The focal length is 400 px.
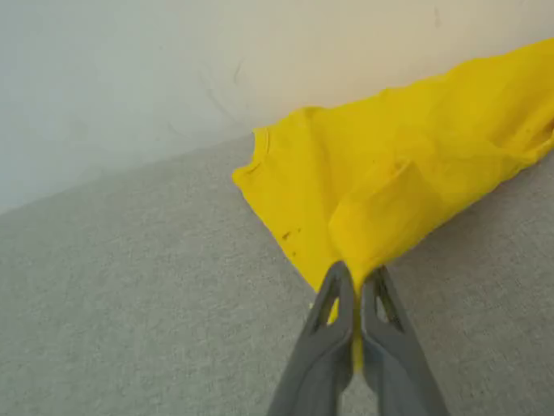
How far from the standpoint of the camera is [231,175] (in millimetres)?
309

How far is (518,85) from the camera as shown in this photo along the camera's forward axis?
0.239 m

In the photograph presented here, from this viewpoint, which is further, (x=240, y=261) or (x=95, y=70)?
(x=95, y=70)

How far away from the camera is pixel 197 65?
0.455m

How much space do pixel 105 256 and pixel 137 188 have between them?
2.90 inches

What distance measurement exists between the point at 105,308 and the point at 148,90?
293mm

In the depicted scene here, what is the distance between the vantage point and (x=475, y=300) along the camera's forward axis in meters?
0.164

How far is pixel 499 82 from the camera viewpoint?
0.244m

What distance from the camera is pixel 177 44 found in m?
0.439

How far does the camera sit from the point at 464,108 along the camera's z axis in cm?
24.4

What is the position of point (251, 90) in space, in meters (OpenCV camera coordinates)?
(-0.028, -0.135, 0.478)

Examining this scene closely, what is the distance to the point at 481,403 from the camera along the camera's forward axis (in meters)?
0.135

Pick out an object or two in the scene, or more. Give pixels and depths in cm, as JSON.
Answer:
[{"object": "wall", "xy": [58, 56], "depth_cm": 44.1}]

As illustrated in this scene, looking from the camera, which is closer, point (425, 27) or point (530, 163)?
point (530, 163)

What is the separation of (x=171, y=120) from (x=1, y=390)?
0.332 meters

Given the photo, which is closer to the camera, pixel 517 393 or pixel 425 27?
pixel 517 393

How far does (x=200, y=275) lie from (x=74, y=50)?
31.6 cm

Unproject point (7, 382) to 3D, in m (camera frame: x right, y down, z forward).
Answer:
(-0.139, 0.091, 0.236)
